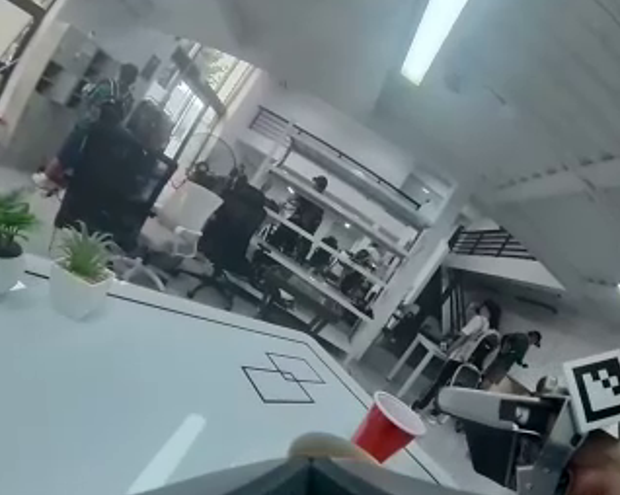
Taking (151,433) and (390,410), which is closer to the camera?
(151,433)

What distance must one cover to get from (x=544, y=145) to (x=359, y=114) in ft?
7.391

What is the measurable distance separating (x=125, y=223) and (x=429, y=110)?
3.101 meters

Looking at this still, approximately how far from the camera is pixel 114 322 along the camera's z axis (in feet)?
0.922

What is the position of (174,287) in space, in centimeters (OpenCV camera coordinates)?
(-117.0, 31.1, 240.3)

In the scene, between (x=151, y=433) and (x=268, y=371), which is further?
(x=268, y=371)

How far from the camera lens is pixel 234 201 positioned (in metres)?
2.913

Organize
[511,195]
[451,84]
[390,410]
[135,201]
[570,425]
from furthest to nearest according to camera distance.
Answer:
[511,195], [451,84], [135,201], [390,410], [570,425]

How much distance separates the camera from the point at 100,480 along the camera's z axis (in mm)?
119

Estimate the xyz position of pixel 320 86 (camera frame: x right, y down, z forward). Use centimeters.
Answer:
(14.0, -210.4, 378.1)

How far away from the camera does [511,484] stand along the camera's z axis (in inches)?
8.15

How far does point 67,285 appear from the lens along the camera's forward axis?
0.231 meters

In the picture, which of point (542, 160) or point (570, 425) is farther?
point (542, 160)

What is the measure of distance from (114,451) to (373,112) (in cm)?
412.2

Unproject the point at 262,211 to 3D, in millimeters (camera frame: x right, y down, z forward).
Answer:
(-481, -375, 3034)

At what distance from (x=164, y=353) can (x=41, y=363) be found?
129 millimetres

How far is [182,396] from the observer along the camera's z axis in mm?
238

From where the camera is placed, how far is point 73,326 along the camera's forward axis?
0.766ft

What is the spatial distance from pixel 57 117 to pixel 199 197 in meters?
2.482

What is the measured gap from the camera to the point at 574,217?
8.740 ft

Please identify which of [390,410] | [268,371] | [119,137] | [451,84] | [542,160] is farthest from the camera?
[542,160]

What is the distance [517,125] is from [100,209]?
325.5cm

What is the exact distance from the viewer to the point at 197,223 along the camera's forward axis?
7.550 ft
